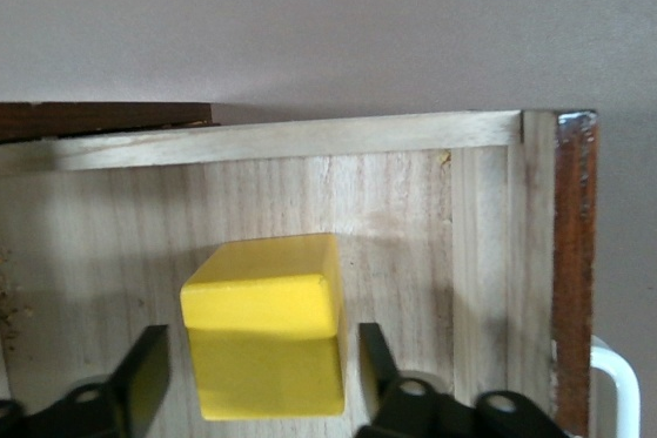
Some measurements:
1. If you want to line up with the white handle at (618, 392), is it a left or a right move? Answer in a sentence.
In the photo, the white handle at (618, 392) is found to the right of the gripper.
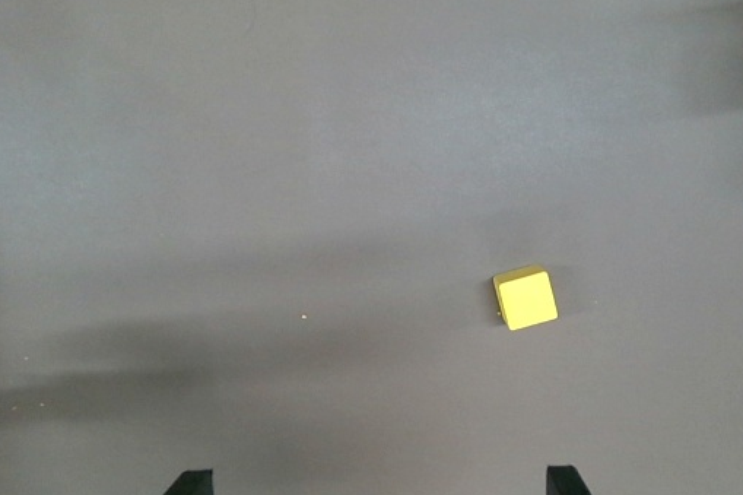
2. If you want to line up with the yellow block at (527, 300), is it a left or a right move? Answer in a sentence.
In the photo, the yellow block at (527, 300) is found to the right of the gripper.
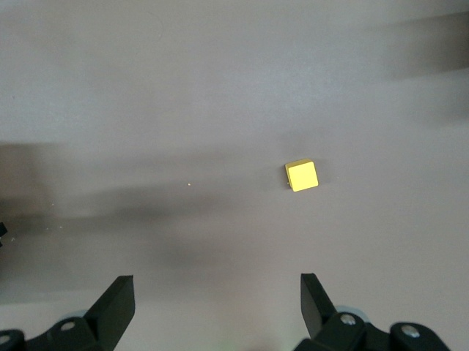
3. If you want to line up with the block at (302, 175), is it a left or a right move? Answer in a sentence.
In the photo, the block at (302, 175) is found to the right of the gripper.
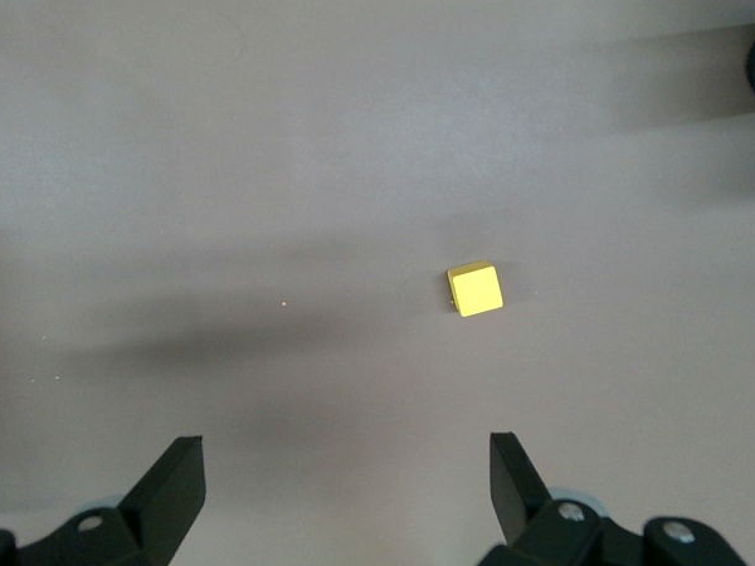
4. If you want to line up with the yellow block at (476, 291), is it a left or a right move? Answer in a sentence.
In the photo, the yellow block at (476, 291) is found to the right of the gripper.
